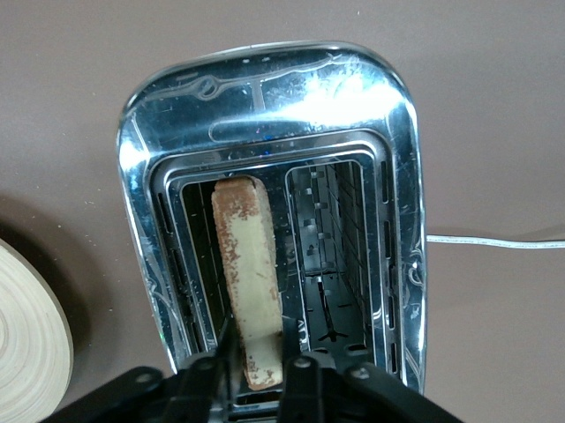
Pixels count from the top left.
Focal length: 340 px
How much jaw opening does the toast located at <248, 265> require?
a: 2.2 centimetres
b: 1.1 centimetres

a

Tell me the distance between the toaster located at <266, 106> and the toast located at <248, 265>.
a: 4.0 centimetres
b: 7.2 centimetres
c: 1.3 centimetres
d: 2.3 centimetres

b

Longest side of the toast located at <248, 265> — how long?
a: 4.3 centimetres
b: 45.7 centimetres
c: 9.5 centimetres
d: 20.9 centimetres

c

How far into the scene is the toaster located at <266, 106>, counting from the camera?
a: 5.0 centimetres
b: 15.4 centimetres
c: 8.8 centimetres

b

